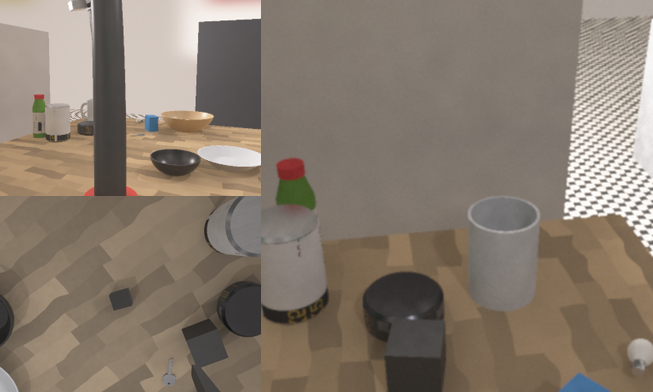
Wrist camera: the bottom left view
- Need to know if the can located at (250, 224) is further from the camera than the key located at (169, 375). (Y/N)
- N
- Need to know if pixel (249, 313) is further from the camera than pixel (130, 325). (Y/N)
- N
- Need to know if pixel (19, 330) is further from the camera than the cube located at (204, 343). (Y/N)
- Y
- Guess how far the block located at (121, 299) is from the lens. Answer in m. Use a full sentence.
- Looking through the camera, the block located at (121, 299) is about 0.362 meters away.
